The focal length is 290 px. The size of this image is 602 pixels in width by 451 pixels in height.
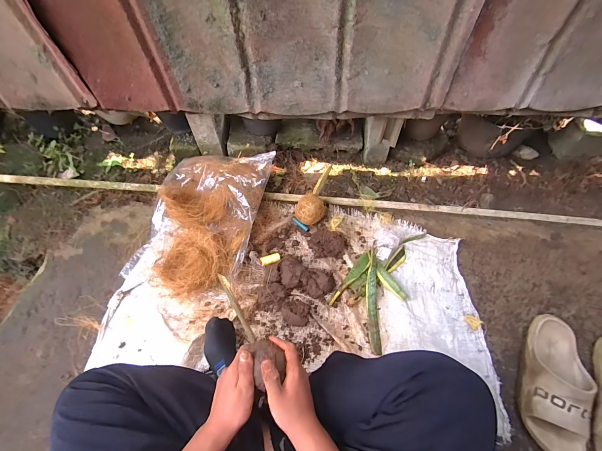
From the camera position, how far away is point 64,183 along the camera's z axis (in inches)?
33.99

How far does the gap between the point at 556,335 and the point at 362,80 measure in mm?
749

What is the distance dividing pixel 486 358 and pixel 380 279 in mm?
294

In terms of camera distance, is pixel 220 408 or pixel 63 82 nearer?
pixel 220 408

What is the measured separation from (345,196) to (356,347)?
0.449 meters

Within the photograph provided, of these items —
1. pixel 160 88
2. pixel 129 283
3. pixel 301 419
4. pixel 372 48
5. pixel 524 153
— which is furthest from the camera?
pixel 524 153

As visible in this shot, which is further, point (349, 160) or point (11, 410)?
point (349, 160)

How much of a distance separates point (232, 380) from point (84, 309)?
50.2 cm

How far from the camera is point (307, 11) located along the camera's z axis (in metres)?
0.542

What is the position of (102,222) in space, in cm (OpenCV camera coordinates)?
(-58.8, -0.9, 85.0)

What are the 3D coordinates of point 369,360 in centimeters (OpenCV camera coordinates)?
(12.5, 24.9, 52.7)

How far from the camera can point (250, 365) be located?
44.4 centimetres

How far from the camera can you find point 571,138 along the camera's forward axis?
861 mm

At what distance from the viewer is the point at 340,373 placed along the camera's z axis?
0.529 m

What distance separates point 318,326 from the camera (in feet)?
2.338

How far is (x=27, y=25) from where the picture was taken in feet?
1.876

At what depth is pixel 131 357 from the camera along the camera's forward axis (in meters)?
0.666

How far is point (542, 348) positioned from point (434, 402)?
0.488 meters

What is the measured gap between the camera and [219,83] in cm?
65.7

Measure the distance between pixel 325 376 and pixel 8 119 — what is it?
4.433ft

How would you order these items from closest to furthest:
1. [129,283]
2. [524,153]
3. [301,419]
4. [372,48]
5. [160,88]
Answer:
[301,419]
[372,48]
[160,88]
[129,283]
[524,153]

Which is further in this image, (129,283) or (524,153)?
(524,153)

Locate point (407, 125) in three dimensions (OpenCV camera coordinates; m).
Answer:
(0.343, -0.320, 0.921)
